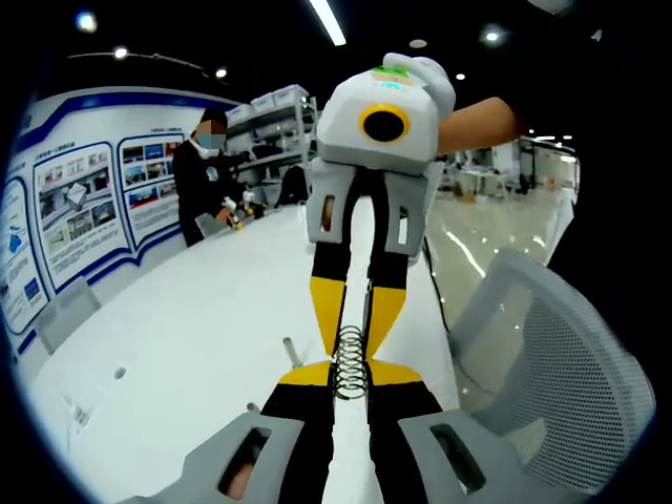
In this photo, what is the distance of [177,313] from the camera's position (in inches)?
17.67

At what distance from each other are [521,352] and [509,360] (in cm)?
2.0

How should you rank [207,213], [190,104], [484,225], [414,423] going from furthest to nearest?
1. [484,225]
2. [190,104]
3. [207,213]
4. [414,423]

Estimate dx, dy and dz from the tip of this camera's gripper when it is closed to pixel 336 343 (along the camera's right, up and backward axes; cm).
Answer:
(-0.7, 0.8, -0.9)

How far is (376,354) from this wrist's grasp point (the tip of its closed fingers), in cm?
21.4

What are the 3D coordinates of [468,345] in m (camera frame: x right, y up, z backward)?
(0.186, -0.130, -0.271)

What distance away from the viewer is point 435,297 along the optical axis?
1.354 ft

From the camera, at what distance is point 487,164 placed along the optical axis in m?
4.584

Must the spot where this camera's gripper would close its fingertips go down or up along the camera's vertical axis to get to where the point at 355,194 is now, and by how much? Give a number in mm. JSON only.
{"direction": "up", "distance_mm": 102}

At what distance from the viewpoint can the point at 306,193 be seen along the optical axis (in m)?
2.175

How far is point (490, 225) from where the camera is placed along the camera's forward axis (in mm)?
2961

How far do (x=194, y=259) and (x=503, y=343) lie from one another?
3.543ft

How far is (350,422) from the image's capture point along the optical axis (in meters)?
0.208

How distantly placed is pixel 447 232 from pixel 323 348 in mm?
2966

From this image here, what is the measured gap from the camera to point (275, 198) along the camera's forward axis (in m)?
2.495

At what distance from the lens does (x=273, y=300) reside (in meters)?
0.478

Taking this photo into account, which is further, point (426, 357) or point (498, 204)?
point (498, 204)

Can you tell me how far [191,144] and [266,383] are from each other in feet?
5.164

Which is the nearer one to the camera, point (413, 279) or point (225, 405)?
point (225, 405)

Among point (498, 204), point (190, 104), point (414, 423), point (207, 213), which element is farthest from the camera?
point (498, 204)

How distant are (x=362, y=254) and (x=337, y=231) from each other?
1.726 feet

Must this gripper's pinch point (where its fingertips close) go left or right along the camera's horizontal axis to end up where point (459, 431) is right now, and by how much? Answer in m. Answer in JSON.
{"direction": "right", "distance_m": 0.031}

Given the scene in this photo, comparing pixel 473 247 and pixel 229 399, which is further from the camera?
pixel 473 247

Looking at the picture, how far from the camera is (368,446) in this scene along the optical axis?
17.5 centimetres

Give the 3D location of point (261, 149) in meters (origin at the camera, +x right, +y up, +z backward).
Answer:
(-0.892, 1.193, -2.136)

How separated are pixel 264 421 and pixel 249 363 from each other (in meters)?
0.305

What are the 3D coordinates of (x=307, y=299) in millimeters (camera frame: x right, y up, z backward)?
(-77, -91, -468)
